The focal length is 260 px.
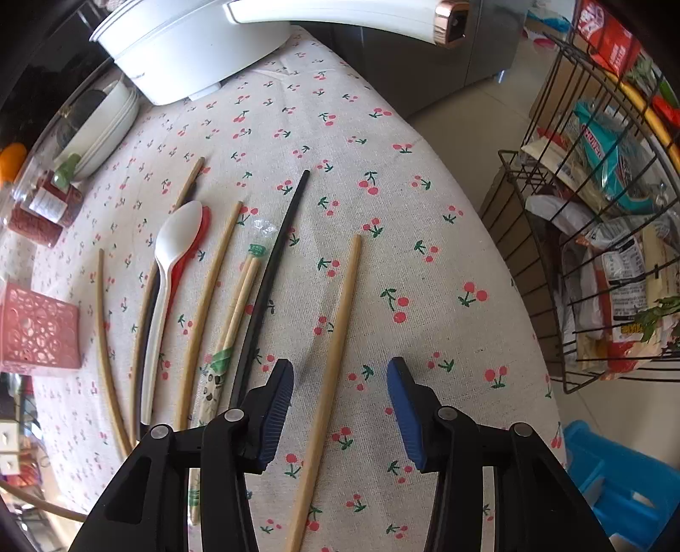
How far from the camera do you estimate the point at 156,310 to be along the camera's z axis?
0.14m

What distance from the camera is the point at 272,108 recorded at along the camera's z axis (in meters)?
0.18

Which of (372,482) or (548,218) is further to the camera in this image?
(548,218)

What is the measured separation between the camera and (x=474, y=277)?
126 millimetres

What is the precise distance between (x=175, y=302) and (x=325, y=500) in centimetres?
15.0

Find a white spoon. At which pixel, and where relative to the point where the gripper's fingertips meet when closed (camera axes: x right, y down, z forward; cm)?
(178, 233), offset (-10.7, -7.9, 1.3)

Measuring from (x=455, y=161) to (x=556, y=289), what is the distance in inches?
15.37

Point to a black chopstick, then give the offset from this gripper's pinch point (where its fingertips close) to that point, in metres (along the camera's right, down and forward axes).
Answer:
[268, 285], offset (-0.041, -0.044, 0.010)

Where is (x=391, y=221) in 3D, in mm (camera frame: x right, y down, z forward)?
(28, -43, 141)

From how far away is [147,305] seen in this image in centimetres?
14.4

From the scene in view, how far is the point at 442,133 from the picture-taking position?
0.49m

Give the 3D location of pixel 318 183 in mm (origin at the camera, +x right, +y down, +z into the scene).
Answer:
(-15, -72, 153)

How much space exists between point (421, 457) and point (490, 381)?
0.233 ft

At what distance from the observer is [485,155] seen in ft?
1.57

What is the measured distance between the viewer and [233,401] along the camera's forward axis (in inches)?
4.93

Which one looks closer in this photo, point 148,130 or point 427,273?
point 427,273

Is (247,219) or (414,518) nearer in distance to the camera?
(414,518)

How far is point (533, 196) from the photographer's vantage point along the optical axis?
21.3 centimetres

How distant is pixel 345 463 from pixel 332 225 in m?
0.13
